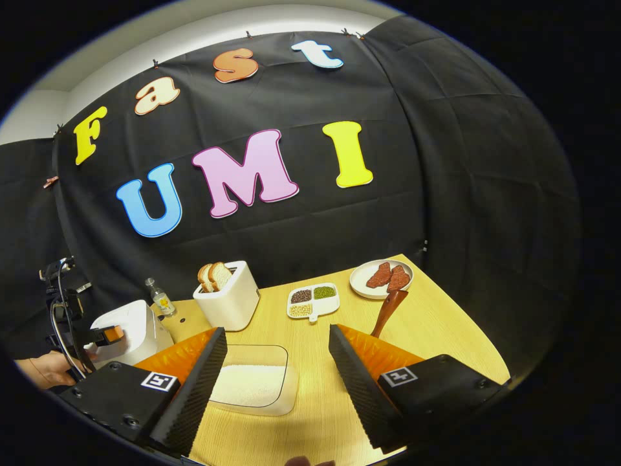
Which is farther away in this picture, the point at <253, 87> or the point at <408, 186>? The point at <408, 186>.
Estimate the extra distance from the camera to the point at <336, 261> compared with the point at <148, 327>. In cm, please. ~56.6 centimetres.
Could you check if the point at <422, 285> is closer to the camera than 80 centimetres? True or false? True.
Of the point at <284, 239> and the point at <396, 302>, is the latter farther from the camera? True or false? False.
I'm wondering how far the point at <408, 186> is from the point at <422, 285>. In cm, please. ~52.4 centimetres.
